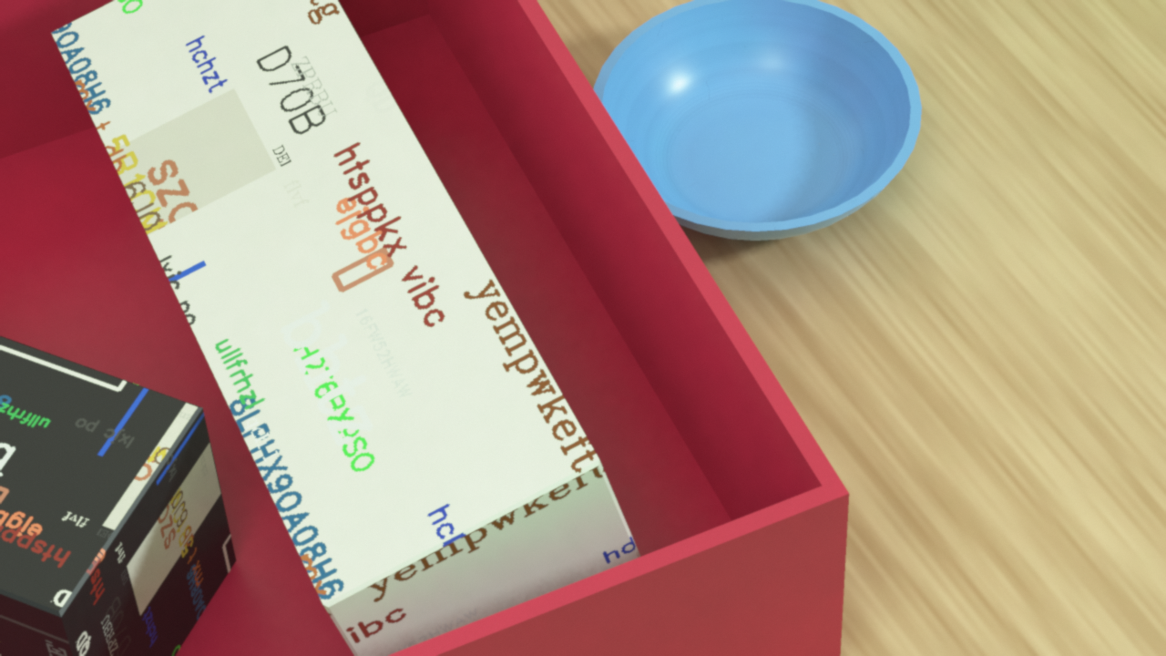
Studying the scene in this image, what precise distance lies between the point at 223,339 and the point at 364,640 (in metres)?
0.084

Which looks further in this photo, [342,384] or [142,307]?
[142,307]

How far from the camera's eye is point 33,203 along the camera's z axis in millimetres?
836

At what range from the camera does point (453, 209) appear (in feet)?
2.359

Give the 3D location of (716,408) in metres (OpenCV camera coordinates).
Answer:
(0.033, 0.020, 0.734)

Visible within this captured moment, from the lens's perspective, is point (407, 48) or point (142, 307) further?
point (407, 48)

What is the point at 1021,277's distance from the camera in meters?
0.809

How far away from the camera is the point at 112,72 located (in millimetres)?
770

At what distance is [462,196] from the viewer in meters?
0.831

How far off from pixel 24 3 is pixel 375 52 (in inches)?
4.31

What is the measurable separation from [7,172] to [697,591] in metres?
0.274

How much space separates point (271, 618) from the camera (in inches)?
29.26

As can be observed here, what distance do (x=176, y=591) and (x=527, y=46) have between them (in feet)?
0.568

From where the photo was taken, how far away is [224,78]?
0.760 metres

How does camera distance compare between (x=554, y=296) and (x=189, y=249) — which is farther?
(x=554, y=296)

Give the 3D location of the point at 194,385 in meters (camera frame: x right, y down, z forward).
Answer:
(-0.104, 0.015, 0.792)

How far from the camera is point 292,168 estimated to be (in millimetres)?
738
